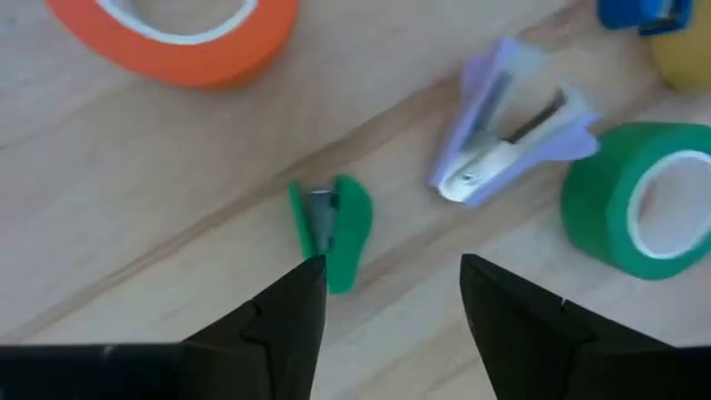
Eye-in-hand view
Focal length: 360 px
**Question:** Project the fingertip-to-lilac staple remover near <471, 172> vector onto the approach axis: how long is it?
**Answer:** 25 mm.

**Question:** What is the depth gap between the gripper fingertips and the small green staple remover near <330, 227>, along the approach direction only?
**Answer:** 11 mm.

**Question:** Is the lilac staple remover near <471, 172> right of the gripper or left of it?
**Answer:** Right.

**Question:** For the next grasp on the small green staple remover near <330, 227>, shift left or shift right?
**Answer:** Left.

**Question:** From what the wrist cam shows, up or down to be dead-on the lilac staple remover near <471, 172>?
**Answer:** Up.

